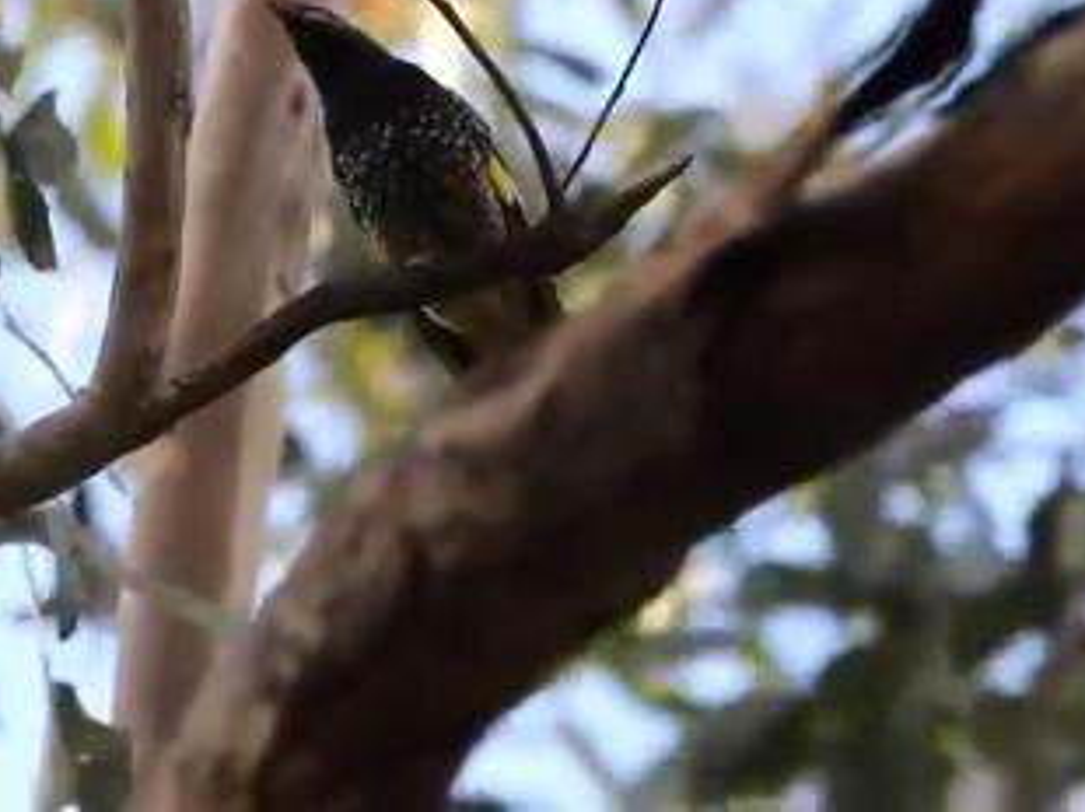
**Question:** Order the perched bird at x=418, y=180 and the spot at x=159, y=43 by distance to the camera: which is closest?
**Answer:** The spot at x=159, y=43 is closer.

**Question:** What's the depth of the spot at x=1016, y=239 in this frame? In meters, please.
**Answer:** Maybe 1.023m.

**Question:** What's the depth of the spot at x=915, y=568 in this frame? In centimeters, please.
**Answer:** I'd estimate 177.8cm.

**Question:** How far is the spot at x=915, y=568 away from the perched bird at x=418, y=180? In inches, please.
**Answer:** It comes to 10.4in.

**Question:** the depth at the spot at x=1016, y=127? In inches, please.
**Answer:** I'd estimate 40.3in.

